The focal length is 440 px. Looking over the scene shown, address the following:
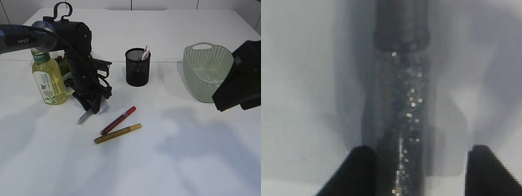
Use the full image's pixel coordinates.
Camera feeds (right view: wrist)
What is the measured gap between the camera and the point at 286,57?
11.3 centimetres

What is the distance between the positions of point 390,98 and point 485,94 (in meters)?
0.03

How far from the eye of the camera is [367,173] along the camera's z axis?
104 millimetres

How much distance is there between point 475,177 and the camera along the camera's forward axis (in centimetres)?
10.3

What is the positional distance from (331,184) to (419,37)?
3.9 centimetres

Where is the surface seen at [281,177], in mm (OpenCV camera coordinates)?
(-31, 22, 130)

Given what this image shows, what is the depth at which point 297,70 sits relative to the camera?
0.12m

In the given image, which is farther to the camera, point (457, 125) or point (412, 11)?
point (457, 125)

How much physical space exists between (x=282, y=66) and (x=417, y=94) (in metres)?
0.04

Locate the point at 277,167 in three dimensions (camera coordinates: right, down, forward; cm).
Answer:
(-3.2, 1.9, 12.8)

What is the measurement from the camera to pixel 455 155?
5.11 inches

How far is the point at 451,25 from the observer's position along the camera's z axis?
11.2cm

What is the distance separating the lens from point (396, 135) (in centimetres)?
11.2

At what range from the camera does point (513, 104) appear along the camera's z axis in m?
0.12

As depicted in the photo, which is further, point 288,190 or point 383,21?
point 288,190

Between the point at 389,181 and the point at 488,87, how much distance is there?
0.121 ft
